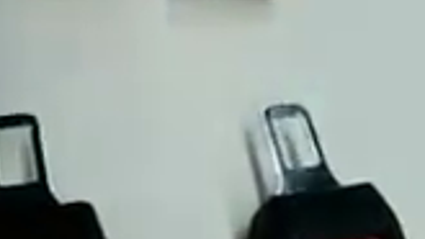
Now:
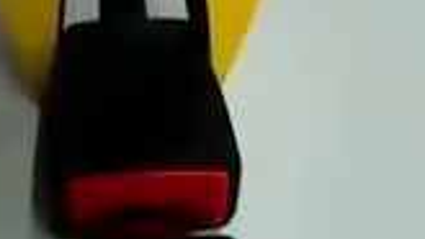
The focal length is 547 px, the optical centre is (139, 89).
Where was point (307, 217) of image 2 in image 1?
out of view
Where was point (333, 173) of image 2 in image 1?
out of view
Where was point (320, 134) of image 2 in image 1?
out of view
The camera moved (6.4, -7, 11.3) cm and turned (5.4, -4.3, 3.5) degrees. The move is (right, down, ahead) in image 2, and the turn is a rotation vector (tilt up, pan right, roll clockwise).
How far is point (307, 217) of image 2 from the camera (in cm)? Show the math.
Same point in image 1: out of view, so can't triangulate
Depth by eye ~ 16.5 cm
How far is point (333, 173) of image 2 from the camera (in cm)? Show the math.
Same point in image 1: out of view, so can't triangulate
Depth by eye ~ 17.6 cm
